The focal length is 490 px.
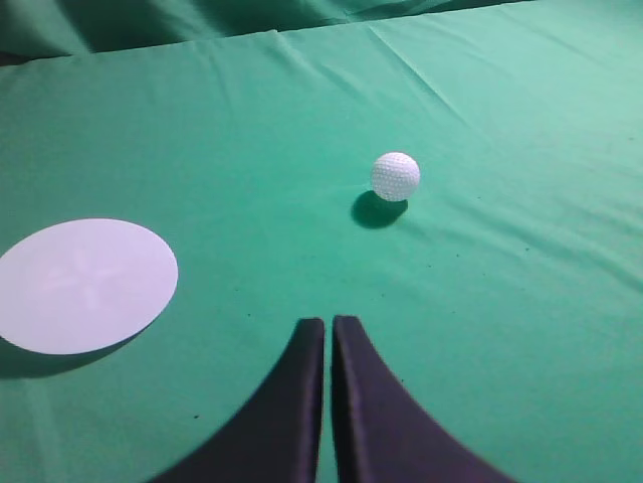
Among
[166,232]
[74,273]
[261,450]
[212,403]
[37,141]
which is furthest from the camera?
[37,141]

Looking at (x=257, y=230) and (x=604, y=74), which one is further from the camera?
(x=604, y=74)

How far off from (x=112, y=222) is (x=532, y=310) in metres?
0.31

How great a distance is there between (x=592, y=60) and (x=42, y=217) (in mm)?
624

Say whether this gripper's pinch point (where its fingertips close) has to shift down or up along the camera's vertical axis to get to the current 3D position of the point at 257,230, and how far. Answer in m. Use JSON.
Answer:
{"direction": "up", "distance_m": 0.027}

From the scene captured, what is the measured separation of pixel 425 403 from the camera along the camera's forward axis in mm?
279

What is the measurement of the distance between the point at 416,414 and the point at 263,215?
32.6 centimetres

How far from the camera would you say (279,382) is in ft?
0.28

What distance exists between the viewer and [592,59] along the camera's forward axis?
613mm

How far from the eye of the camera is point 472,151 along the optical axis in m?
0.47

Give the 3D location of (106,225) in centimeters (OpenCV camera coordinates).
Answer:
(-16.1, 0.1, 37.3)

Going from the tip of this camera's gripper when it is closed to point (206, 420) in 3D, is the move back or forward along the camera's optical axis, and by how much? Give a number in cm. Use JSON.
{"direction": "forward", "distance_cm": 15.0}

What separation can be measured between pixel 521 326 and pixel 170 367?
0.720 ft

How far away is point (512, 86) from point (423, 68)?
0.342 ft

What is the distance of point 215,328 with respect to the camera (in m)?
0.32

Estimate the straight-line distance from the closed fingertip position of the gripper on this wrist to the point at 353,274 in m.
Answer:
0.23

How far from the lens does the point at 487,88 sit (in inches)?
22.03

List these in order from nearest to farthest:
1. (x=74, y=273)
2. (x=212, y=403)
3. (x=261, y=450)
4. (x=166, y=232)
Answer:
(x=261, y=450) < (x=212, y=403) < (x=74, y=273) < (x=166, y=232)

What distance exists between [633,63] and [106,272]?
632 mm

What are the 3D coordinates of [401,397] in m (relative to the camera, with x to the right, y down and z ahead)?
(0.013, 0.029, 0.083)

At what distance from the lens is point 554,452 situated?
259 millimetres

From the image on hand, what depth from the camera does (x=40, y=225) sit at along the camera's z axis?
38.5cm

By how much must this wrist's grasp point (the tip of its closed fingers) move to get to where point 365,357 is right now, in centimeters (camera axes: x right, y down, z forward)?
(0.6, -0.6, -2.5)

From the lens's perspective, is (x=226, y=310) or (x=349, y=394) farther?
(x=226, y=310)

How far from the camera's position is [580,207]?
0.40m

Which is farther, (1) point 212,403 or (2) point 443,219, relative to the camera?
(2) point 443,219

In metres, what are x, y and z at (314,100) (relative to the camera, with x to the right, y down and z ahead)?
(-0.007, -0.136, 0.540)
